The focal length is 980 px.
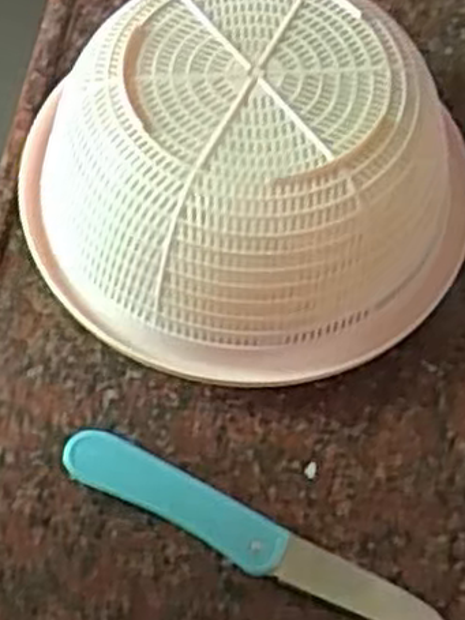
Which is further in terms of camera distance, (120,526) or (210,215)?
(120,526)

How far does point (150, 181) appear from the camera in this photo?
37.9cm

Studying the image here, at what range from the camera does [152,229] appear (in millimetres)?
387

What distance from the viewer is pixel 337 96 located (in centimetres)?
39.6

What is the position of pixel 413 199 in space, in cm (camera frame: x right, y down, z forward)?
(7.4, -4.5, 40.3)

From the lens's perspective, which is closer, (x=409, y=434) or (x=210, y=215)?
(x=210, y=215)

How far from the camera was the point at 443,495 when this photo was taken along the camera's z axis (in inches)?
16.64

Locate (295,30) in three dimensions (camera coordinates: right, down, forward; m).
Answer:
(0.027, -0.119, 0.413)

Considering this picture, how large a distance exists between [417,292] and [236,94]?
0.384ft

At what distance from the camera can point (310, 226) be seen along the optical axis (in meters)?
0.38

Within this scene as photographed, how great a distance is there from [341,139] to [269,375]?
0.10 m

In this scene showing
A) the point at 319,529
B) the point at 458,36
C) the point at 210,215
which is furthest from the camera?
the point at 458,36

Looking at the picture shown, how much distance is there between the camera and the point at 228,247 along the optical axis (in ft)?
1.25

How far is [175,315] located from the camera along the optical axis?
1.338 ft

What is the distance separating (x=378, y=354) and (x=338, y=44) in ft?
0.44

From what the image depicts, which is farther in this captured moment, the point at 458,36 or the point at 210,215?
the point at 458,36

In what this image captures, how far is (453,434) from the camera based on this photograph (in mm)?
433

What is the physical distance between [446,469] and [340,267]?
4.00 inches

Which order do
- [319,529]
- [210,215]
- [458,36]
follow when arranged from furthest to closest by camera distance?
1. [458,36]
2. [319,529]
3. [210,215]

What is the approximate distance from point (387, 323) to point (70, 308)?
0.14 metres

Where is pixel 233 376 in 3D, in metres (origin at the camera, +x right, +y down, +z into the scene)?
(0.000, 0.028, 0.417)

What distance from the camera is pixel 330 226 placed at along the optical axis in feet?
1.25

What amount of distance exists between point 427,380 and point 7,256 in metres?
0.20
